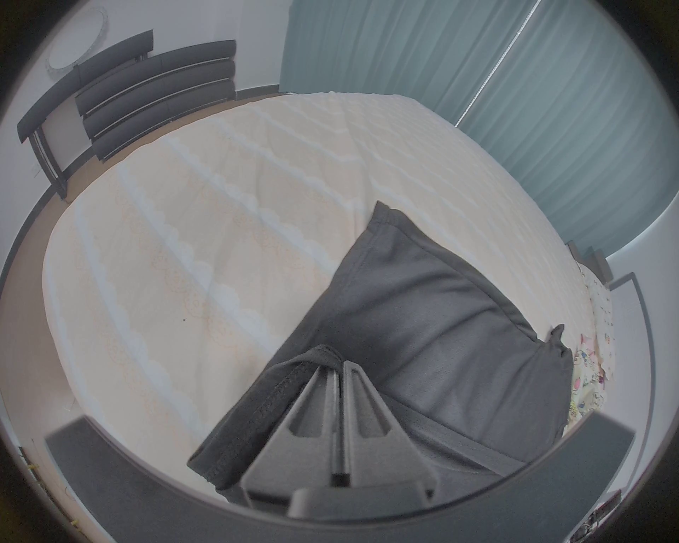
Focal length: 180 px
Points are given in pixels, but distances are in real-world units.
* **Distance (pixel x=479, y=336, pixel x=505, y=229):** 31 centimeters
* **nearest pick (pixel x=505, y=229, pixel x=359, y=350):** pixel x=359, y=350
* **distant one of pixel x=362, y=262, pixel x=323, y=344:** pixel x=362, y=262
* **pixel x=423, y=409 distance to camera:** 11 centimeters
